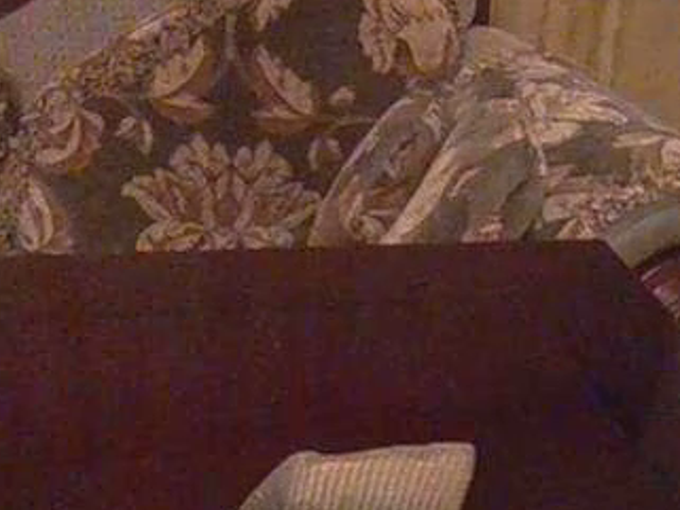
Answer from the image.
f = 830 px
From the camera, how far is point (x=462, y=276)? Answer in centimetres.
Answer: The depth is 47.6 cm.
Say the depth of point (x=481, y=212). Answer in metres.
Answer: Looks like 0.884 m.
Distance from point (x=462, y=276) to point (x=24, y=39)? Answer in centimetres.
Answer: Around 123.6 cm, point to point.
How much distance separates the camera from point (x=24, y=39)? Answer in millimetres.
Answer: Approximately 1494 mm.
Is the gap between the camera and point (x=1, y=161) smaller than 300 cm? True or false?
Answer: true
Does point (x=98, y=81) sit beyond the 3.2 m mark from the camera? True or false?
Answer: false
